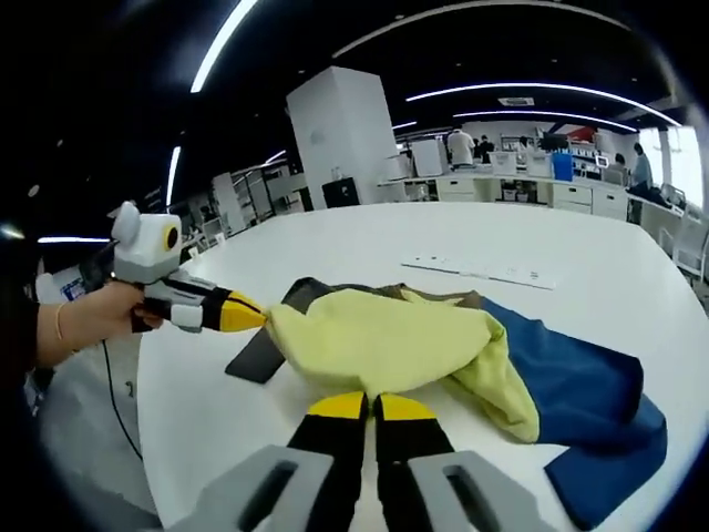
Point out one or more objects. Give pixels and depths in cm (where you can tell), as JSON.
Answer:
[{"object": "blue cloth", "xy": [576, 388]}, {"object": "thin white strip", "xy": [476, 269], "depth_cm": 38.1}]

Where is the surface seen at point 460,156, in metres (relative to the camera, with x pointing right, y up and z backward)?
(1.723, 2.330, -3.547)

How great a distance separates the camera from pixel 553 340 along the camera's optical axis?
0.20m

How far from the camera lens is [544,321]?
232 millimetres

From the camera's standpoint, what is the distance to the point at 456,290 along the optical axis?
0.34m

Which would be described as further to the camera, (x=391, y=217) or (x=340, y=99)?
(x=340, y=99)

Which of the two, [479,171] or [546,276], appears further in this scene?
[479,171]

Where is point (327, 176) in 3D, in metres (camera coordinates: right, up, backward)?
(-0.504, 1.424, -2.822)

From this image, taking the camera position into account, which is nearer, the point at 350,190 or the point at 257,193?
the point at 350,190

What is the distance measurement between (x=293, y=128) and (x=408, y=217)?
3178mm

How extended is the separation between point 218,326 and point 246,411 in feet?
0.36

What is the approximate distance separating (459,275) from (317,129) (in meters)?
3.07

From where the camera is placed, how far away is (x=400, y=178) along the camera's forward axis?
2.35 meters

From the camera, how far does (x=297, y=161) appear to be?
3179 millimetres

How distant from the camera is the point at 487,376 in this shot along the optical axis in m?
0.17

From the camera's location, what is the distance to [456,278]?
0.37 meters

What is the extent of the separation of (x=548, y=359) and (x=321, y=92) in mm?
3314

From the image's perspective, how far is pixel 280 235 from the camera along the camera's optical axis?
3.362ft
